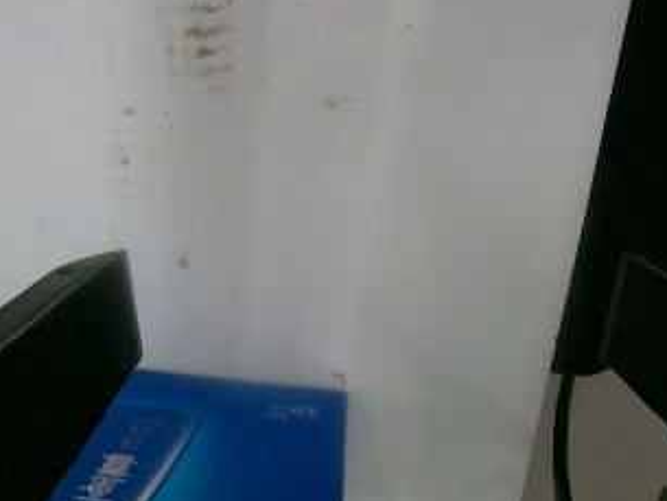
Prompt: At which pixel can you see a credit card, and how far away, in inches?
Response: credit card not found

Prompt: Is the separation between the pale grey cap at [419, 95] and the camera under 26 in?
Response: no pale grey cap in view

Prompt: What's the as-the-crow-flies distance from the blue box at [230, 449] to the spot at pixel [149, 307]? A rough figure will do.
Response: 5 in

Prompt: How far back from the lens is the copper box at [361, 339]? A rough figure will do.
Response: not in frame

